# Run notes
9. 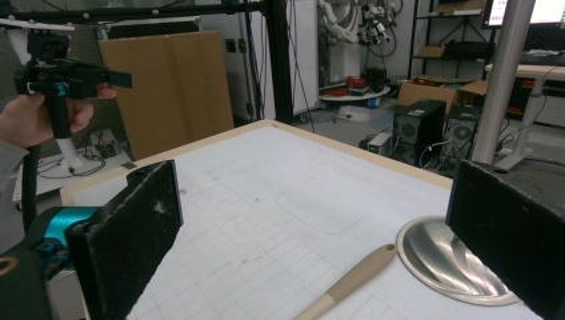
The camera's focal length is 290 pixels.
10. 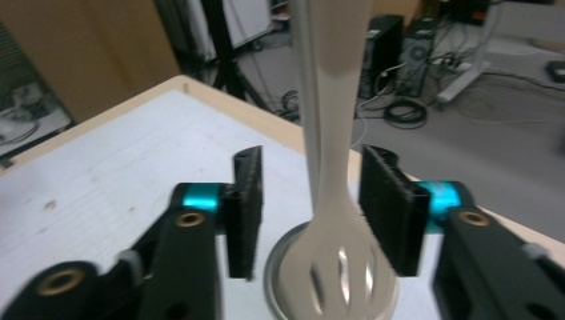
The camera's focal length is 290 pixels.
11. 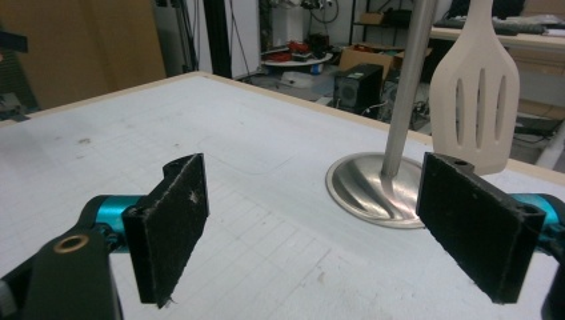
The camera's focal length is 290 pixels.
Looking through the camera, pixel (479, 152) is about 0.17 meters away.
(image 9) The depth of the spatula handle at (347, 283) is 0.33 meters.
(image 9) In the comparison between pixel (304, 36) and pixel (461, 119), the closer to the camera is pixel (461, 119).
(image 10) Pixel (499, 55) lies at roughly 1.86 meters from the camera.
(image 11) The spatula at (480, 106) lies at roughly 0.17 meters from the camera.
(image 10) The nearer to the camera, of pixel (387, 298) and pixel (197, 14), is pixel (387, 298).
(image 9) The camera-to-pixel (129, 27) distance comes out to 1.84 meters.
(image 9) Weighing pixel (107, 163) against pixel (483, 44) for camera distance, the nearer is pixel (107, 163).
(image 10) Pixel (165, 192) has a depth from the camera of 0.46 meters.
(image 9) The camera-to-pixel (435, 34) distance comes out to 2.98 meters.
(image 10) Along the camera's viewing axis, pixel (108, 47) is 1.72 meters out.
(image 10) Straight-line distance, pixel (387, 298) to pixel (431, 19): 1.76 meters.
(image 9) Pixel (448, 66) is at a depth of 2.89 meters.
